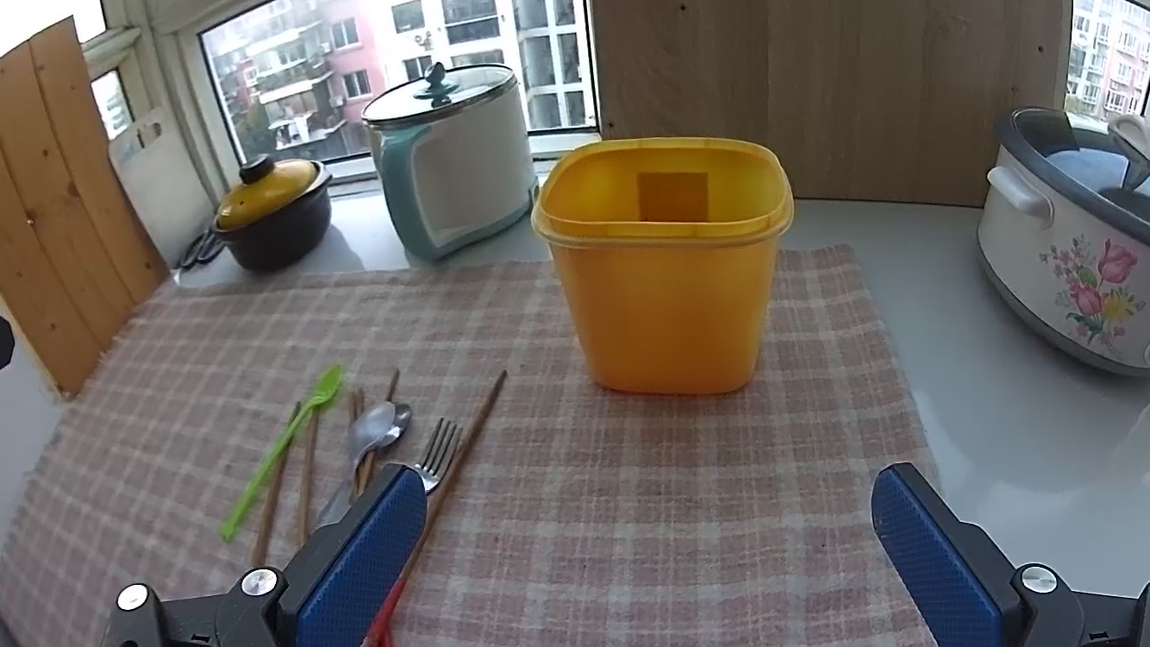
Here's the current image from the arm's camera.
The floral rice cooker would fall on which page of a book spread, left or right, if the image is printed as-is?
right

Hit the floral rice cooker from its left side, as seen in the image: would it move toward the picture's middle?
no

